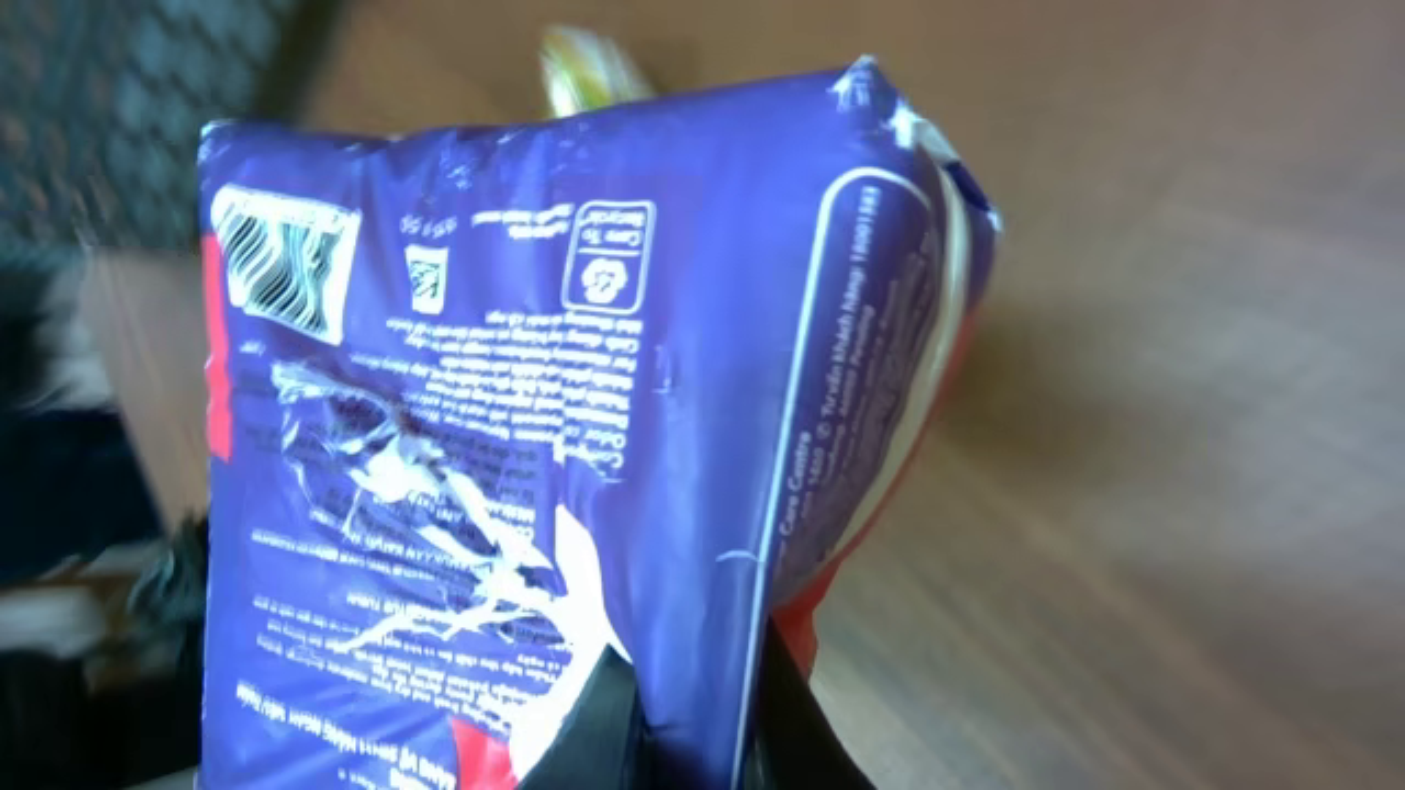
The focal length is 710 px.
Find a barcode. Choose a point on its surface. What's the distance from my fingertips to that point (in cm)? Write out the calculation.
Where the fingertips would meet: at (694, 653), depth: about 9.5 cm
Barcode: at (286, 238), depth: about 10.3 cm
Ahead = object depth - fingertip depth = 10.3 - 9.5 = 0.8 cm
Right of the fingertips: about -5.9 cm
Down from the fingertips: about -5.7 cm
Distance = sqrt(ahead^2 + right^2 + down^2) = sqrt(0.8^2 + (-5.9)^2 + (-5.7)^2) = 8.2 cm
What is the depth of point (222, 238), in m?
0.108
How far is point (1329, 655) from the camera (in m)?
0.175
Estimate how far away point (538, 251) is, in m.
0.084
